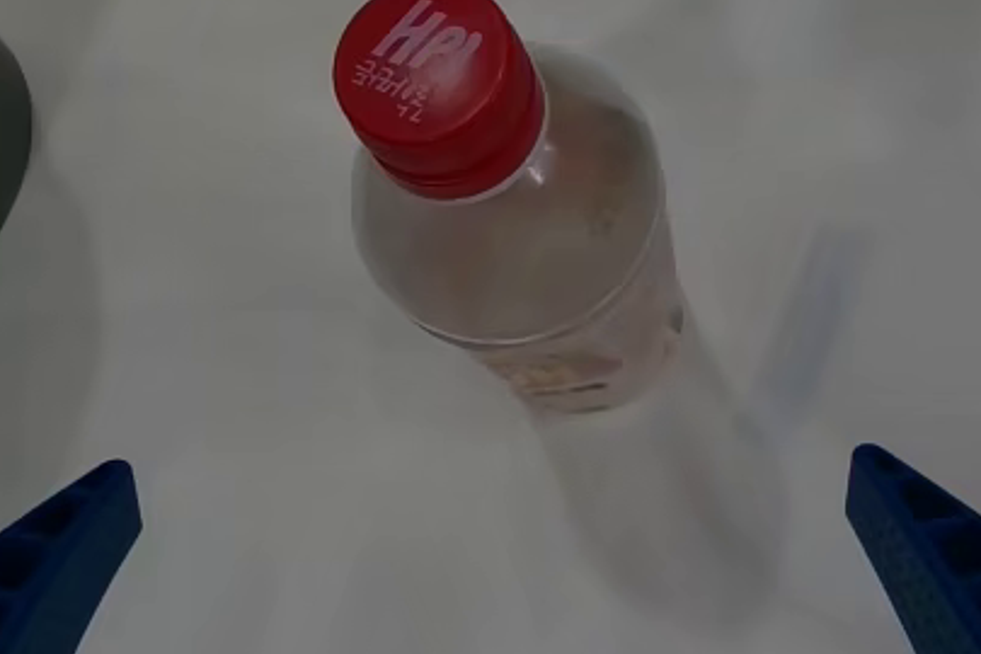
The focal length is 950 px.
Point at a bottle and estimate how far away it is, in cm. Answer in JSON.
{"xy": [541, 221], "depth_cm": 17.8}
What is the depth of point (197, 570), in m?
0.345
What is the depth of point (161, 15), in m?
0.422
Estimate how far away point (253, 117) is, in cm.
39.7
